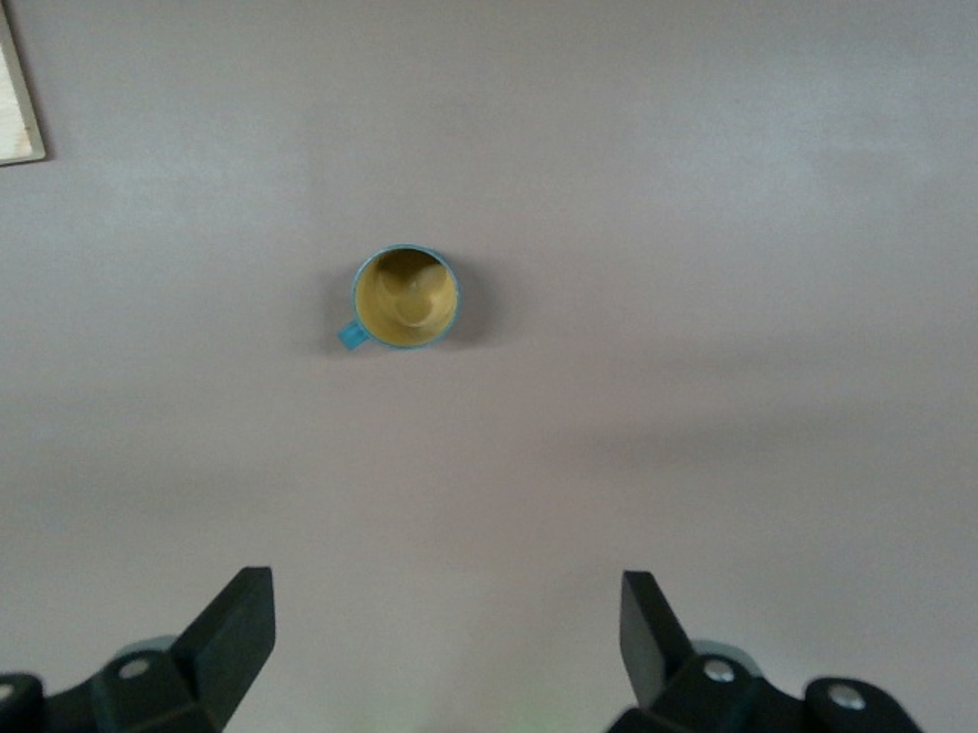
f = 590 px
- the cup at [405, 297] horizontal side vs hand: left
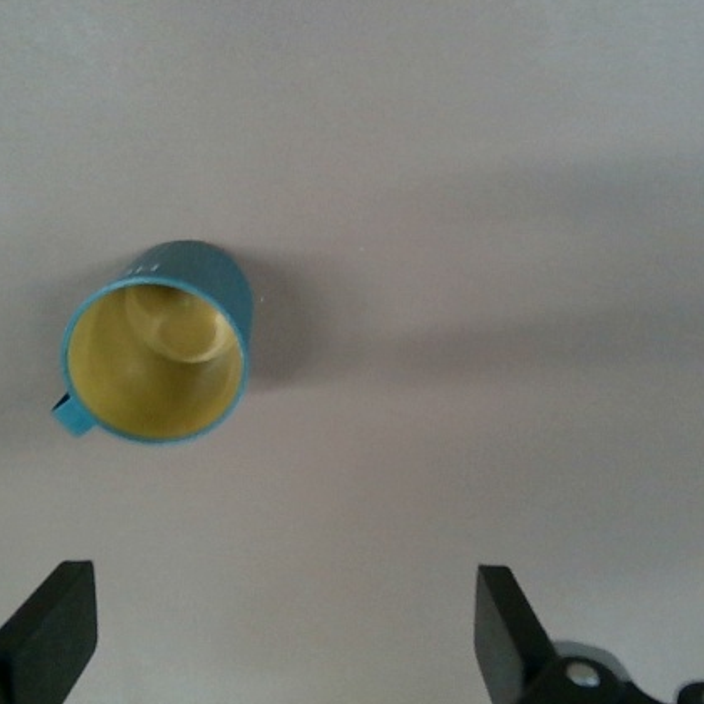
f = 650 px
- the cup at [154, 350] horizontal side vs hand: left
